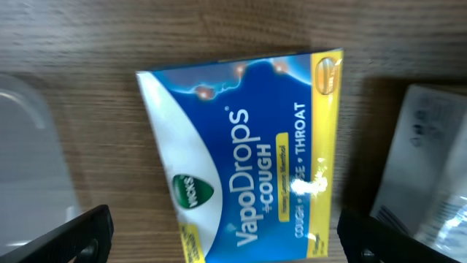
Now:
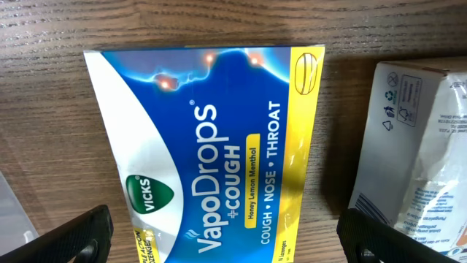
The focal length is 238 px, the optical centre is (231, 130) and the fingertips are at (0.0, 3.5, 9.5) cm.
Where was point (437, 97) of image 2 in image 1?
[465, 119]
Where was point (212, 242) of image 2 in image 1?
[249, 235]
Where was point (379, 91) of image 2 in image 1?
[409, 110]
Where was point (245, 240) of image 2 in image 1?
[280, 234]
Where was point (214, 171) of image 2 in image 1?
[249, 169]
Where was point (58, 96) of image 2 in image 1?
[122, 87]
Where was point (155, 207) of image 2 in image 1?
[197, 203]
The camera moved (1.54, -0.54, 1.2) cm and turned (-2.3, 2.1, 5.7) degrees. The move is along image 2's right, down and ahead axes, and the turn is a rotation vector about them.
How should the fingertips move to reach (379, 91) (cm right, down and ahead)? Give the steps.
Match in image 1: (409, 110)
Lens distortion: small, but the point shifts too little to triangulate reliably
Depth by eye ≈ 10.9 cm
Right of the camera = (x - centre x) * depth / focal length = (379 - 231) * 10.9 / 238 = 6.8 cm
Down from the camera = (y - centre y) * depth / focal length = (91 - 130) * 10.9 / 238 = -1.8 cm
Offset = (right, down, depth) - fingertips = (6.8, -1.8, 10.9) - (0.0, 3.5, 9.5) = (6.8, -5.3, 1.4) cm
Is that point where the fingertips would close? no
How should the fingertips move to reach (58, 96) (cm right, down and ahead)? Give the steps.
Match in image 1: (122, 87)
Lens distortion: small
Corrected for the turn = (122, 87) rotated by (2.3, -2.1, -5.7) degrees = (106, 88)
Shift in x = 106 - 58 = 48 px
Pixels from centre = 106 - 231 = -125 px
Depth = (focal length * move right - pixels from centre * move ahead) / shift = (238 * 1.54 - (-125) * 1.2) / 48 = (366.52 - (-150)) / 48 = 516.52 / 48 = 10.8 cm
Right of the camera ≈ -8.0 cm
Down from the camera ≈ -1.6 cm
Offset = (right, down, depth) - fingertips = (-8.0, -1.6, 10.8) - (0.0, 3.5, 9.5) = (-8.0, -5.1, 1.3) cm
Is that point where the fingertips would close? no
